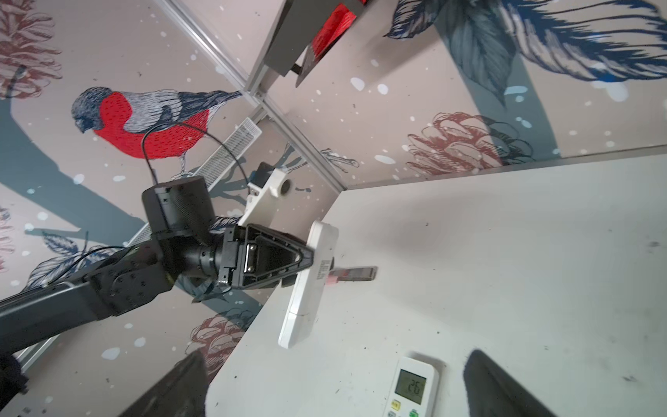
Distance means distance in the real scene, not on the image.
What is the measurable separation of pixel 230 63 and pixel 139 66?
222mm

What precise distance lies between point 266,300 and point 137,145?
1.787 ft

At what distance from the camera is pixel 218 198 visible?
0.782 m

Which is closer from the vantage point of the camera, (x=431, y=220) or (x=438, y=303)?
(x=438, y=303)

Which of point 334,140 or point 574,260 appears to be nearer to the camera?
point 574,260

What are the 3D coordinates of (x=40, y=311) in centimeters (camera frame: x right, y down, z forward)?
(-32.5, 10.7, 29.3)

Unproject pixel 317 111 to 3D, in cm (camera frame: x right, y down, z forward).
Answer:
(-4.2, -24.9, 72.7)

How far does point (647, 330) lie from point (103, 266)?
547 mm

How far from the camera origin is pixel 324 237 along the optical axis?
28.5cm

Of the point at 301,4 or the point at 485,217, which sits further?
the point at 485,217

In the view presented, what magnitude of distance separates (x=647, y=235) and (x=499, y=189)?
7.16 inches

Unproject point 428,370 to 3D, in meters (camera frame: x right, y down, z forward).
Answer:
(0.112, 0.180, 0.305)

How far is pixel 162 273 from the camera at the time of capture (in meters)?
0.313

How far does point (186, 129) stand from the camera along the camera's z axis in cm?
74.1

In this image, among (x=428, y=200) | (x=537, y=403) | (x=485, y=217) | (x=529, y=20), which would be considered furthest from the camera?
(x=428, y=200)

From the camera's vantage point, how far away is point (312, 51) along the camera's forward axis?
35.0 cm

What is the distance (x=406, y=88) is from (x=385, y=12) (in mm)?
126

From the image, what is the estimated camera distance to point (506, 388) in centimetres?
7.2

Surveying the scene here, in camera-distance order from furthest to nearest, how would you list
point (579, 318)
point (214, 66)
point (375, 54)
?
point (214, 66)
point (375, 54)
point (579, 318)

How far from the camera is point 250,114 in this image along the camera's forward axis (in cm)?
79.5

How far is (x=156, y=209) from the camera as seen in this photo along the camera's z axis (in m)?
0.313

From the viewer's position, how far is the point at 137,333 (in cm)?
68.9

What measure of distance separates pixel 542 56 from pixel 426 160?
11.14 inches
